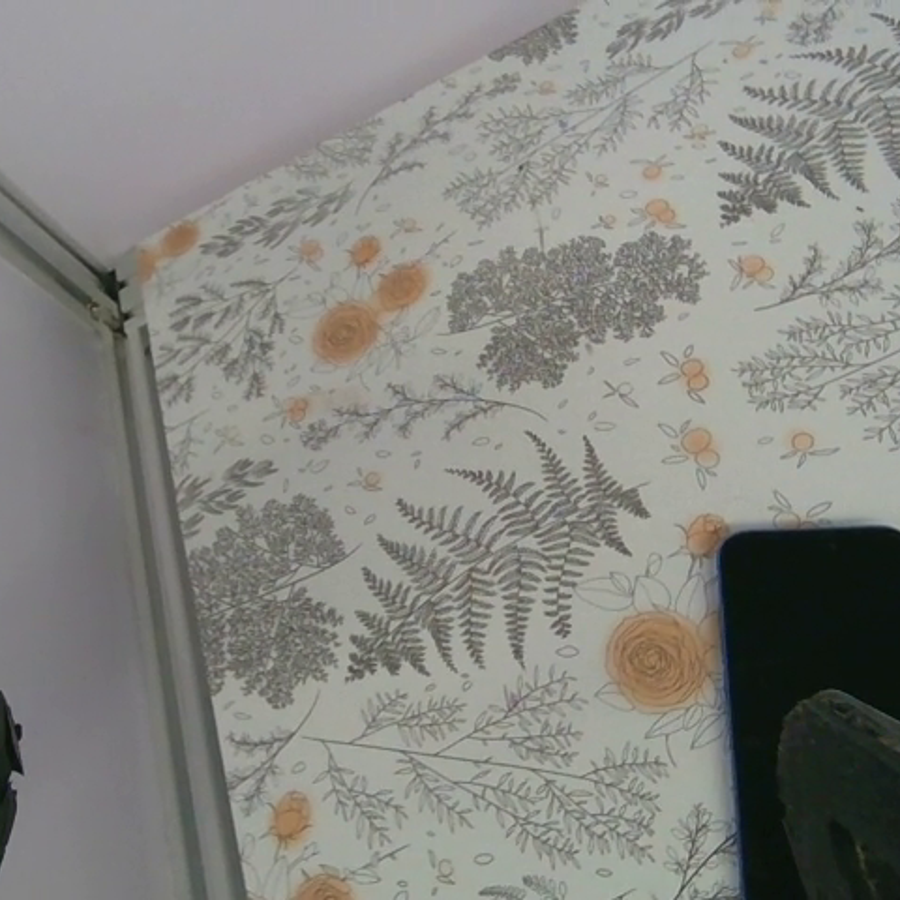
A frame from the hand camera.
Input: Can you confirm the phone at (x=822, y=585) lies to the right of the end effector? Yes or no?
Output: Yes.
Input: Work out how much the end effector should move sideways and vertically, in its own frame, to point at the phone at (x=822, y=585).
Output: 168 millimetres to the right, then 110 millimetres down.
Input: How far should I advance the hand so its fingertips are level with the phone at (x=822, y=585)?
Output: Approx. 193 millimetres.
